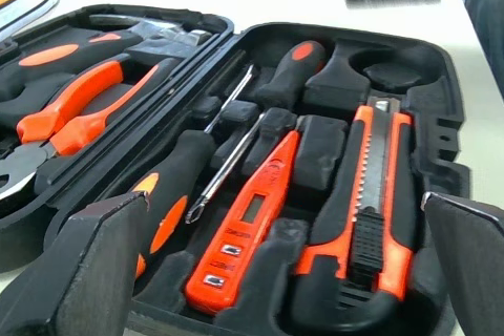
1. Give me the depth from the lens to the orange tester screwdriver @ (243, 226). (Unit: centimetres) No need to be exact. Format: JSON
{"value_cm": 16}
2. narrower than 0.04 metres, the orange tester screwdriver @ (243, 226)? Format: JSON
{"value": true}
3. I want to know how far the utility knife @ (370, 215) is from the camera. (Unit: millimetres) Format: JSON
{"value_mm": 159}
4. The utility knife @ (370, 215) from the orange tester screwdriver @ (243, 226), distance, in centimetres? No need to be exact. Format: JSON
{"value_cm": 5}
